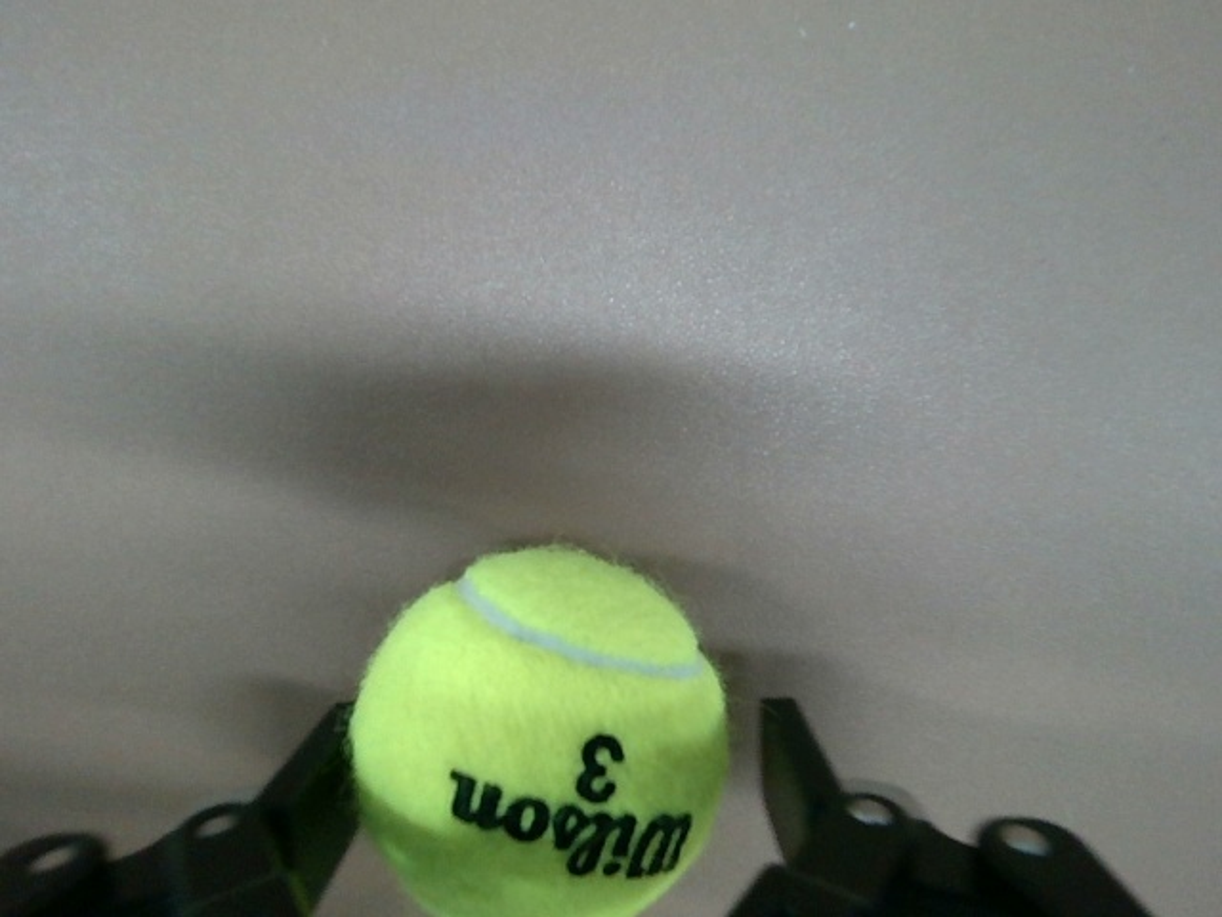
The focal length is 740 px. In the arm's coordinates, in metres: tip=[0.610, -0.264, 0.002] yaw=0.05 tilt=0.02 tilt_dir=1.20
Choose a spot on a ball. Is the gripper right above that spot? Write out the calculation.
Ball: pixel (543, 705)
Spot straight below the gripper: (566, 730)
Gap right in the image ≈ -0.001 m
Gap up in the image ≈ 0.029 m
Image right, in the arm's axes = (cos(yaw), sin(yaw)) = (cos(0.05), sin(0.05)) = (0.999, 0.050)
Image up, in the arm's axes = (-sin(yaw), cos(yaw)) = (-0.050, 0.999)
Move = gap right × image right + gap up × image up = -0.001 × (0.999, 0.050) + 0.029 × (-0.050, 0.999) = (-0.002, 0.029) m
Goal = tip + move = (0.610, -0.264) + (-0.002, 0.029) = (0.608, -0.235) m
Length of the move = √((-0.002)² + 0.029²) = 0.029 m
Lined up (within 0.02 m)? 0.029 ≥ 0.02, so no
